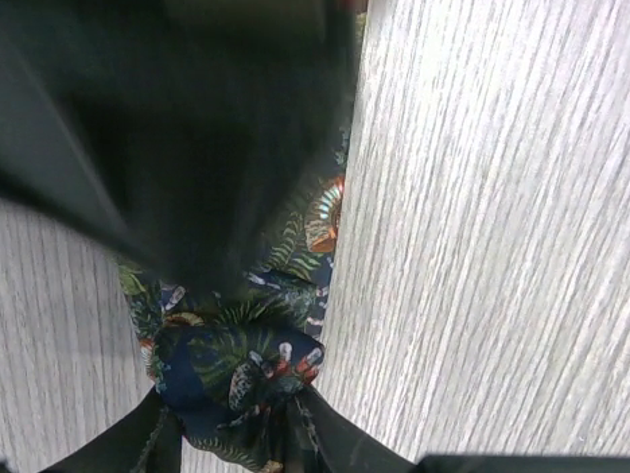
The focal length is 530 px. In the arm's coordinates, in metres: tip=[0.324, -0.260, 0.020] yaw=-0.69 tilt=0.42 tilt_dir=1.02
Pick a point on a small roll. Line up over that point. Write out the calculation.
Small roll: at (236, 379)
Where the gripper would land: (237, 373)
Error right in the picture ≈ 0.003 m
Error up in the picture ≈ 0.020 m
Picture right, in the arm's axes = (cos(yaw), sin(yaw)) = (cos(-0.69), sin(-0.69)) = (0.771, -0.637)
Picture up, in the arm's axes = (-sin(yaw), cos(yaw)) = (0.637, 0.771)
Move = error right × picture right + error up × picture up = 0.003 × (0.771, -0.637) + 0.020 × (0.637, 0.771) = (0.015, 0.014) m
Goal = tip + move = (0.324, -0.260) + (0.015, 0.014) = (0.339, -0.246) m
Distance to move = √(0.015² + 0.014²) = 0.021 m
Lined up already (within 0.02 m)? 0.021 ≥ 0.02, so no
